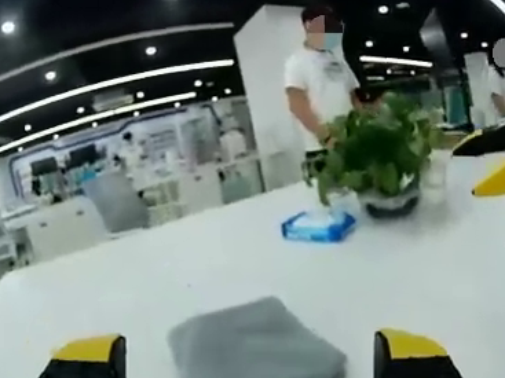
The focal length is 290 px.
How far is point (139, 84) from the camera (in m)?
4.95
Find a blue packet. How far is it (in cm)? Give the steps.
Position in the image: (319, 226)
Endpoints: (282, 224), (355, 224)
Size in pixels = 355 − 282 = 73 px
Actual size ≈ 18.7 cm
Depth = focal length × actual size ÷ size in pixels = 290 × 18.7 ÷ 73 = 74.3 cm
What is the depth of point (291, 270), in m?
0.58
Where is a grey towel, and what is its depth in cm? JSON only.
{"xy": [253, 366], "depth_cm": 28.6}
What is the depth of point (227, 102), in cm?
535.5
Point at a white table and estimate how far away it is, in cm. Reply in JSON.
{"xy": [205, 256], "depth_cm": 75.0}
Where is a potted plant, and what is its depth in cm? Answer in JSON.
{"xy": [385, 156], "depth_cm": 62.0}
